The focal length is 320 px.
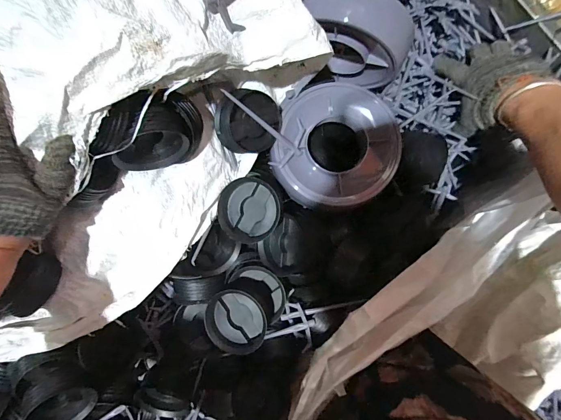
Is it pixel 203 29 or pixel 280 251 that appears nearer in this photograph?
pixel 203 29

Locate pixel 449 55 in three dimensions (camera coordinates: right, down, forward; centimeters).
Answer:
(25.4, -23.7, 52.1)

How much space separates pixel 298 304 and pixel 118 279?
22.1 cm

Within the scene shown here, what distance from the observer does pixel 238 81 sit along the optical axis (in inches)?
14.69

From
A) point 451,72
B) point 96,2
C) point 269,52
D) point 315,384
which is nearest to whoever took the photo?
point 96,2

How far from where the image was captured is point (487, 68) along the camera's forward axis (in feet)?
1.451

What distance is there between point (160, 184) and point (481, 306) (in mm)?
459

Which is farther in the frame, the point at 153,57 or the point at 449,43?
the point at 449,43

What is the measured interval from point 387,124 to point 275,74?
0.146 meters

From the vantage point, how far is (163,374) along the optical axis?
42.9cm

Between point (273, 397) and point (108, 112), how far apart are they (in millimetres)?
394

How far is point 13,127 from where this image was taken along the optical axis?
0.788 ft

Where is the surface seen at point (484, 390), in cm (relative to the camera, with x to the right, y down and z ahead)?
(17.8, 16.0, 30.5)

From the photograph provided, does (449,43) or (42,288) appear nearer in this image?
(42,288)

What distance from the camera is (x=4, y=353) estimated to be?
1.064 ft

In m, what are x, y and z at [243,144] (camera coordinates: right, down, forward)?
(-0.045, -0.077, 0.373)

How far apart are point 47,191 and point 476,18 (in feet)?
1.985

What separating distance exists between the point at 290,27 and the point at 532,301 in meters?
0.418

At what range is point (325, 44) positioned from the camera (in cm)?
31.2

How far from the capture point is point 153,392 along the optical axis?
1.368ft

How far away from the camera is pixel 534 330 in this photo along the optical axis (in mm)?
412

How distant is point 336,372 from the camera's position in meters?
0.369

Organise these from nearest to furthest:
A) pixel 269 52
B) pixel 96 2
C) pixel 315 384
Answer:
pixel 96 2, pixel 269 52, pixel 315 384
